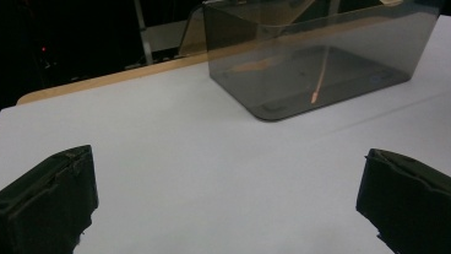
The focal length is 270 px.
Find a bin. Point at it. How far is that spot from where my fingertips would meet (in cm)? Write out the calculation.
Where the fingertips would meet: pixel (226, 162), depth ≈ 11.2 cm
Bin: pixel (315, 68), depth ≈ 26.0 cm
Ahead = object depth − fingertip depth = 26.0 − 11.2 = 14.8 cm
Right of the fingertips ≈ 10.2 cm
Down from the fingertips ≈ -8.4 cm
Straight-line distance = √(ahead² + right² + down²) = √(14.8² + 10.2² + (-8.4)²) = 19.8 cm
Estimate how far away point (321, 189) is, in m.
0.206
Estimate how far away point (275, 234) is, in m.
0.178
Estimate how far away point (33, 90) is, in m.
1.180
